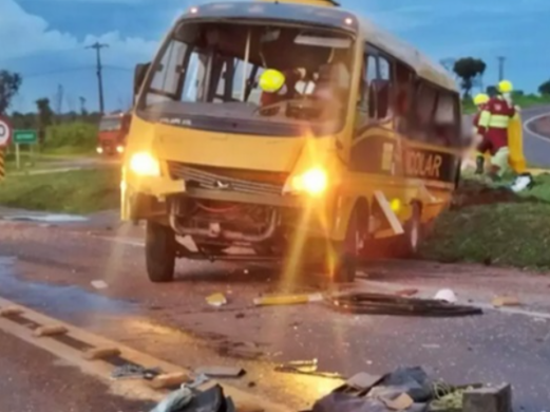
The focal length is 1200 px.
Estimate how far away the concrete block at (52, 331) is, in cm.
871.1
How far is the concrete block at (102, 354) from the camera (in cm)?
779.3
